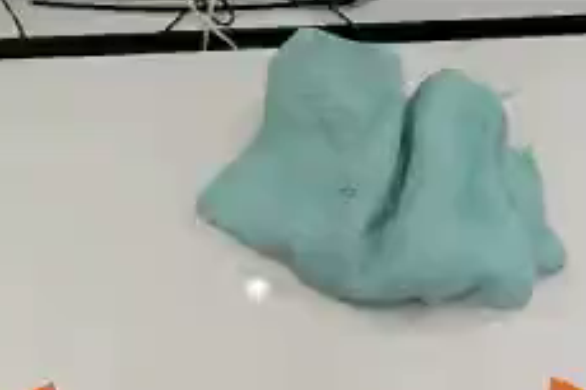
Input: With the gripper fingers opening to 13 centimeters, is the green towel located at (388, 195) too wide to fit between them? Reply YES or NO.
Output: YES
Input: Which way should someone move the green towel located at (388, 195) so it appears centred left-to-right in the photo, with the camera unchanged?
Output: left
